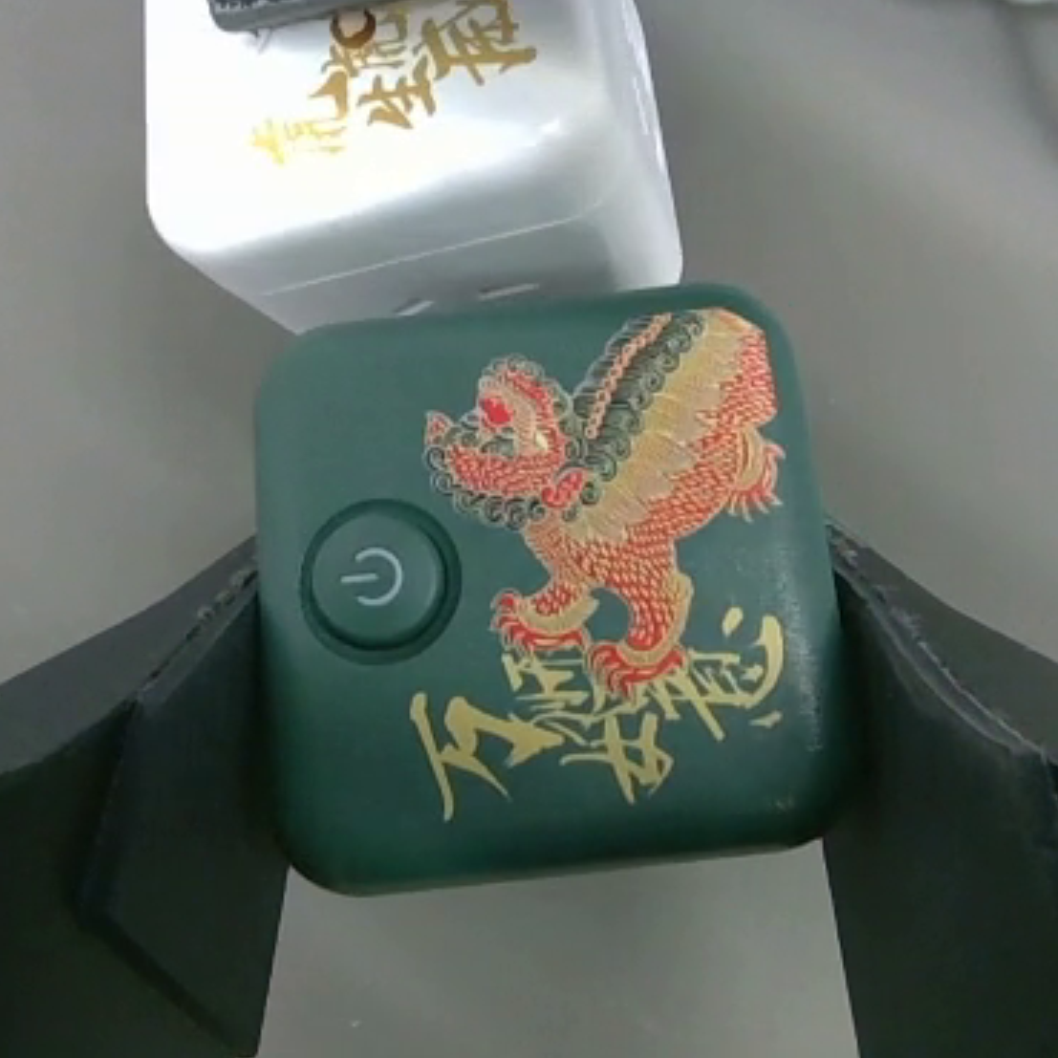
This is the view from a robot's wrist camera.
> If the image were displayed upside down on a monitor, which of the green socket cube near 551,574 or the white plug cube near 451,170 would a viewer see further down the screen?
the white plug cube
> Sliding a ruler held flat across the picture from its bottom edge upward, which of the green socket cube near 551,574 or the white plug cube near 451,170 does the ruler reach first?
the green socket cube
